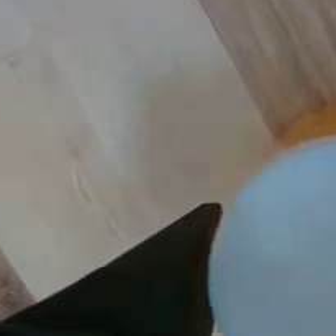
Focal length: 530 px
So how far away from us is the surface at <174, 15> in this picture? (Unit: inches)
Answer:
about 5.5 inches
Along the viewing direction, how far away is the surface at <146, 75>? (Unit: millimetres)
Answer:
about 146 millimetres
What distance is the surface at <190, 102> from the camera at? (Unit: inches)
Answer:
about 5.7 inches
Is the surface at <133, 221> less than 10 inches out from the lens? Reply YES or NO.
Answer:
YES
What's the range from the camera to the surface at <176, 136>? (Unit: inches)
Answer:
about 5.8 inches
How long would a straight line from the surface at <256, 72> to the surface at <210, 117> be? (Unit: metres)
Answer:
about 0.017 metres
